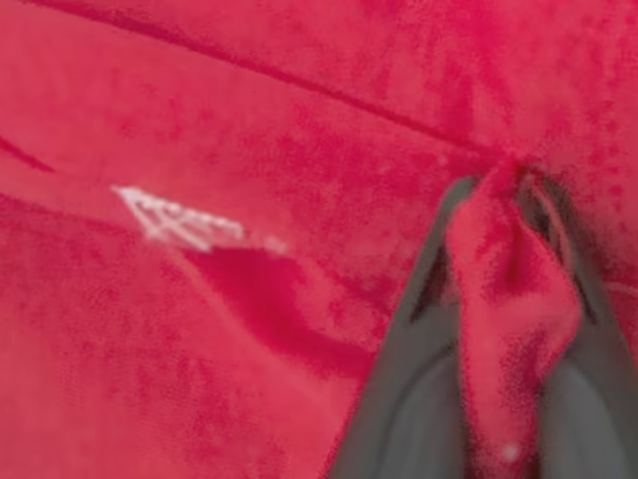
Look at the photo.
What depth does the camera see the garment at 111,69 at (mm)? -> 130 mm
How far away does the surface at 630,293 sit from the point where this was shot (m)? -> 0.095 m
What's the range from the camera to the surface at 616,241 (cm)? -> 9.6 cm
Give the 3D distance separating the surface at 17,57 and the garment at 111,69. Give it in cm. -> 1.9 cm
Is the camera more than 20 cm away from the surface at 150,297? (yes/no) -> no
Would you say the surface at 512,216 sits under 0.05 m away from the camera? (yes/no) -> no
